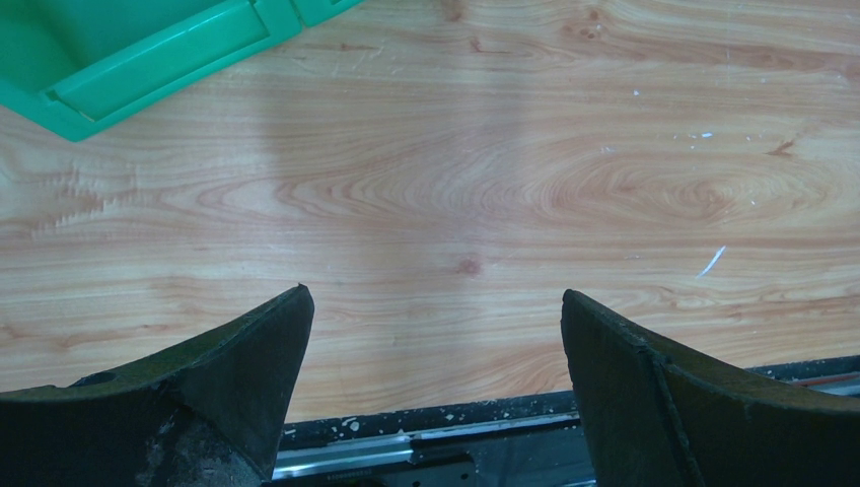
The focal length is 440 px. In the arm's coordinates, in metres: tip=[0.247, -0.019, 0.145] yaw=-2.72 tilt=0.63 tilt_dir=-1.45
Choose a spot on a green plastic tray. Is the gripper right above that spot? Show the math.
Green plastic tray: at (115, 75)
Spot straight below the gripper: (387, 212)
Gap right in the image ~ -0.122 m
Gap up in the image ~ 0.075 m
Image right, in the arm's axes = (cos(yaw), sin(yaw)) = (cos(-2.72), sin(-2.72)) = (-0.912, -0.409)
Image up, in the arm's axes = (-sin(yaw), cos(yaw)) = (0.409, -0.912)
Move = gap right * image right + gap up * image up = -0.122 * (-0.912, -0.409) + 0.075 * (0.409, -0.912) = (0.142, -0.019) m
Goal = tip + move = (0.247, -0.019) + (0.142, -0.019) = (0.389, -0.038) m
Length of the move = sqrt(0.142**2 + (-0.019)**2) = 0.143 m
Lined up (within 0.02 m)? 0.143 >= 0.02, so no
